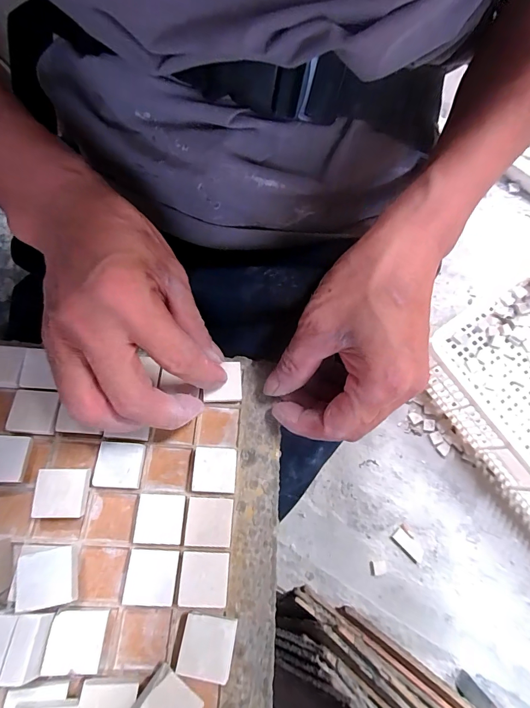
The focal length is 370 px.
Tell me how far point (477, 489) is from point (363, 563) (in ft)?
0.984

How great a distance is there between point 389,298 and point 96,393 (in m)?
0.153

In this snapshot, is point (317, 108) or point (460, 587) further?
point (460, 587)

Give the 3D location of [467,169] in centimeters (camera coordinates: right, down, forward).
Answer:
(10.2, -9.3, 18.7)

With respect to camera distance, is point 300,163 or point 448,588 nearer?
point 300,163

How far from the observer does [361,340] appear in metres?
0.185

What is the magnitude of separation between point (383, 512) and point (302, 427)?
0.704 m

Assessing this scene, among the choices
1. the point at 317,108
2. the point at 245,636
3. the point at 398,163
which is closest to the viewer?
the point at 245,636

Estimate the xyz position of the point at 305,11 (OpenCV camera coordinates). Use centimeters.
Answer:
(1.9, -16.1, 17.5)

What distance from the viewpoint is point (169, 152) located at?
236 mm

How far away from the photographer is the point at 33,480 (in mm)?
218

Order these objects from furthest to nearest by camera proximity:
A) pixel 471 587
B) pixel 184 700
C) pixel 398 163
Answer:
pixel 471 587 → pixel 398 163 → pixel 184 700

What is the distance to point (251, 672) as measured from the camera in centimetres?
19.0

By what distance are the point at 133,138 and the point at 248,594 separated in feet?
0.943

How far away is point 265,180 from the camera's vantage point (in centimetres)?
23.0

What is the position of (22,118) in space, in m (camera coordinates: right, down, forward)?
(-0.138, -0.134, 0.212)

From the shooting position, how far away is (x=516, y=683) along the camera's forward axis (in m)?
0.734

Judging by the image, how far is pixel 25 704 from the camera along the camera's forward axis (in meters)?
0.168

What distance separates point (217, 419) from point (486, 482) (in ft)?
2.679

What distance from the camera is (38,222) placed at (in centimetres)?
21.0

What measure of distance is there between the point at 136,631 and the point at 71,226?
0.704ft

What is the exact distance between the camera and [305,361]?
0.214 m

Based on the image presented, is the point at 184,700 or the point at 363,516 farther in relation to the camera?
the point at 363,516
